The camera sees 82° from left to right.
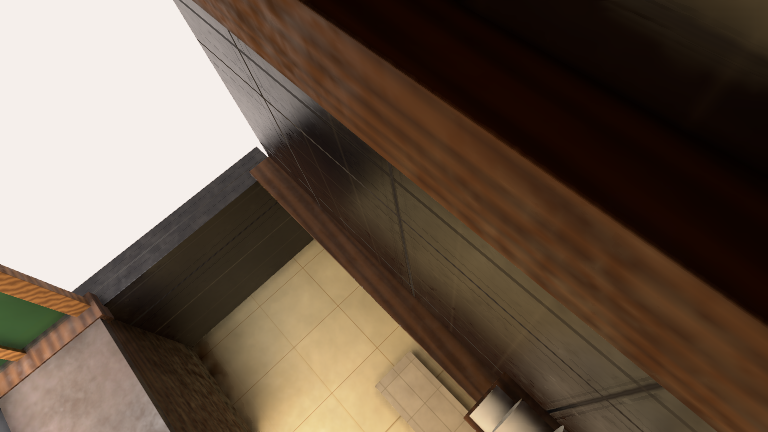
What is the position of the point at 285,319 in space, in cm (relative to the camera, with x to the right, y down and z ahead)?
(-59.9, 62.9, 271.7)

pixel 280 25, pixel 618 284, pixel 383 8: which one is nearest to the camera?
pixel 618 284

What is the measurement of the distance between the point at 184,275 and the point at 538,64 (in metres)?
2.193

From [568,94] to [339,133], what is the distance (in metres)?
0.717

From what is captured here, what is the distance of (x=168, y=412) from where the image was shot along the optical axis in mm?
1810

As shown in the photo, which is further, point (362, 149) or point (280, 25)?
point (362, 149)

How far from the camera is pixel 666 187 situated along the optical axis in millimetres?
330

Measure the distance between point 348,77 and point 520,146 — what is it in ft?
0.775

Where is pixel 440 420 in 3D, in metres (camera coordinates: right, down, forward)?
(0.295, 1.066, 2.331)

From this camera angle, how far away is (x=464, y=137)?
1.329 feet

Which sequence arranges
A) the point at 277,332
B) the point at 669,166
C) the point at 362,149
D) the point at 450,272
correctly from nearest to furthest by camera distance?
the point at 669,166, the point at 362,149, the point at 450,272, the point at 277,332

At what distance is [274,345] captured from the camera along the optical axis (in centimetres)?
265.5

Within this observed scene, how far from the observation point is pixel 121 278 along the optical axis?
2.009 meters

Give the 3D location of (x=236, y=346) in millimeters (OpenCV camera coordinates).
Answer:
(-884, 782, 2678)

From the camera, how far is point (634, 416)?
2.810 ft

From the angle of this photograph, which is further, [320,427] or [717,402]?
[320,427]

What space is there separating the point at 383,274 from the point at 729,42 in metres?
1.617

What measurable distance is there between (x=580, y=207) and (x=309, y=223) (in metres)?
1.716

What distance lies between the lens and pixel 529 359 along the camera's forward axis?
3.745 feet

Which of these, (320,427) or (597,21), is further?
(320,427)

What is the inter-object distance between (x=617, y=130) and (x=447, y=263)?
771mm

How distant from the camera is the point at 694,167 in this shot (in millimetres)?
335

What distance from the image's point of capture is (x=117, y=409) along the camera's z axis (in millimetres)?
1715
